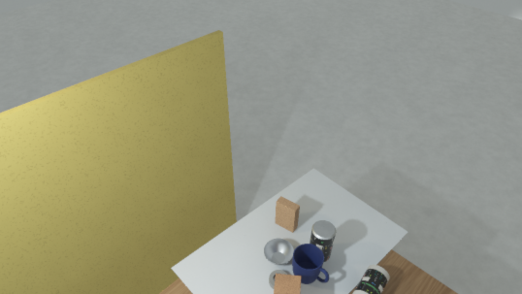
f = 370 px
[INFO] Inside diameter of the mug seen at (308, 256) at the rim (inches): 3
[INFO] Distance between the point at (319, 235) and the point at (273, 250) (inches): 7
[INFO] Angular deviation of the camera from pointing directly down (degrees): 50
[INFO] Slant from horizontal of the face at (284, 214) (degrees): 90
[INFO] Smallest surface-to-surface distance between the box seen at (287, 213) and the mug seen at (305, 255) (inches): 4
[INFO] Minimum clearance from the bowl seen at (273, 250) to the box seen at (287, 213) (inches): 2
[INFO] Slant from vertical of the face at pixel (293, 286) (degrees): 90
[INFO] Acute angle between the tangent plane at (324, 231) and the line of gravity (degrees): 90
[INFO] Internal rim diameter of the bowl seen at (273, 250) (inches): 3
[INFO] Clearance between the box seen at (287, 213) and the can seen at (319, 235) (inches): 3
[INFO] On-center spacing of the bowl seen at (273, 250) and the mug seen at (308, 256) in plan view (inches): 4
